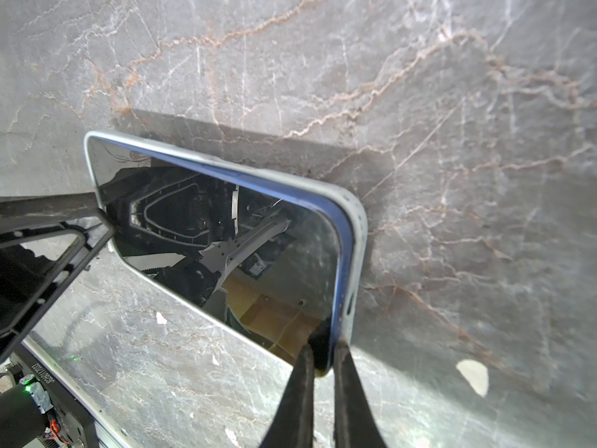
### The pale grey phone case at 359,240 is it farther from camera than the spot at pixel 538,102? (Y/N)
Y

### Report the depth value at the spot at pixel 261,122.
about 9.9 cm

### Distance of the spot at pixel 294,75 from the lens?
about 8.8 cm

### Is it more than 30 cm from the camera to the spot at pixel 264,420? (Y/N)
N

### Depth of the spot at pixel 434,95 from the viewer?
about 6.7 cm

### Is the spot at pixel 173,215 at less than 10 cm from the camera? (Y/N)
N

